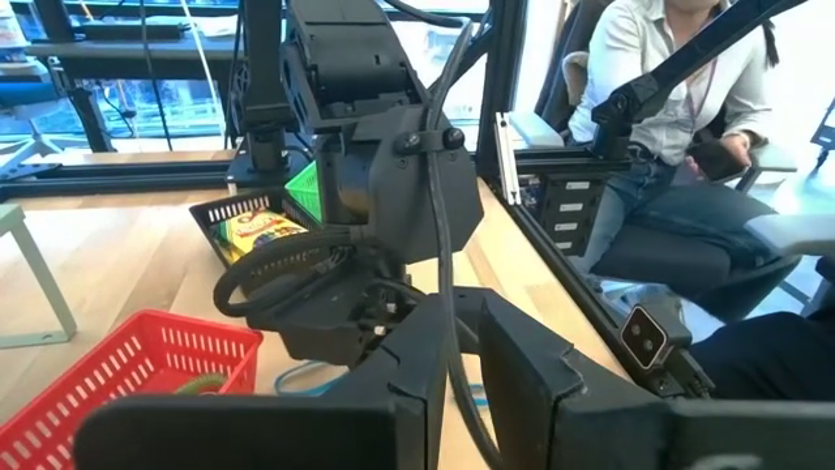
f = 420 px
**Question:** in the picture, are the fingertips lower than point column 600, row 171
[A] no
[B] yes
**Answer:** B

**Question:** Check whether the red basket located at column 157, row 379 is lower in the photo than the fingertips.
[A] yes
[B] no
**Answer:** A

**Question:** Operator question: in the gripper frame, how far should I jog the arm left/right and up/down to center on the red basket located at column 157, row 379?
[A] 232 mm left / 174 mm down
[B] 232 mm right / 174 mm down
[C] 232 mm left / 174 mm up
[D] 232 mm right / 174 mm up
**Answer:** A

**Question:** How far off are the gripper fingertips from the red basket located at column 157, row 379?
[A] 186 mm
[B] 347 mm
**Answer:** B

